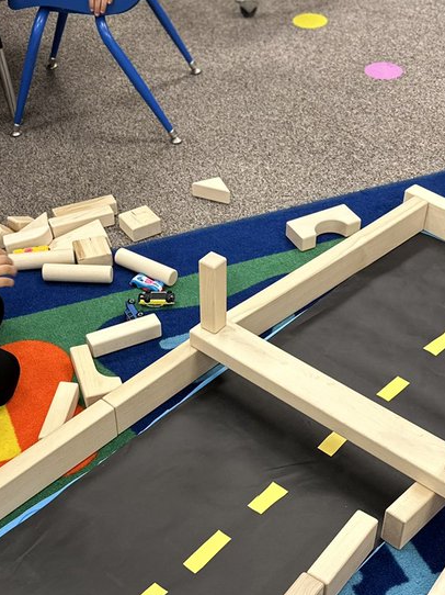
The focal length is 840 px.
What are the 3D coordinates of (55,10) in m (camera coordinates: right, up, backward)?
(-0.55, 0.92, -2.92)

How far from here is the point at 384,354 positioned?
2.09 meters

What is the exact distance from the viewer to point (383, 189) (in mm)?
2820

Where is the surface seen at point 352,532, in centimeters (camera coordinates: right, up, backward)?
(25, -44, -155)

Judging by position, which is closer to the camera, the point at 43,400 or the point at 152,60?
the point at 43,400

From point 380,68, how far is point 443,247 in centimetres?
132

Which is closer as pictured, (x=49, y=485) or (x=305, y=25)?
(x=49, y=485)

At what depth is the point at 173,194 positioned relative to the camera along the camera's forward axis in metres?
2.83

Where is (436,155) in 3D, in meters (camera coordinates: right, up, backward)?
(0.72, 0.46, -2.99)

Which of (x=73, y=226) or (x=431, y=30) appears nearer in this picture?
(x=73, y=226)

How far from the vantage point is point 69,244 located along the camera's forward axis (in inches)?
98.3

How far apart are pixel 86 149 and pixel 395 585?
199cm

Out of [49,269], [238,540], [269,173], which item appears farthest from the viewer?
[269,173]

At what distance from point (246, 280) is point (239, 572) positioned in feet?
3.34

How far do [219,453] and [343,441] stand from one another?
10.9 inches

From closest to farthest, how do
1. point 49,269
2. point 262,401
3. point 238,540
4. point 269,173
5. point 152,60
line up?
point 238,540 → point 262,401 → point 49,269 → point 269,173 → point 152,60

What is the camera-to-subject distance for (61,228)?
2.61 m

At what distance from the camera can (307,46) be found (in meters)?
3.68

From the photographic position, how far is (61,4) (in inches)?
113

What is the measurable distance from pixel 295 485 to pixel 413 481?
9.5 inches

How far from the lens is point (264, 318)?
2101mm

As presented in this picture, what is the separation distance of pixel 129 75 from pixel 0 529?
1.72m

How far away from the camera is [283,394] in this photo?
5.97 feet
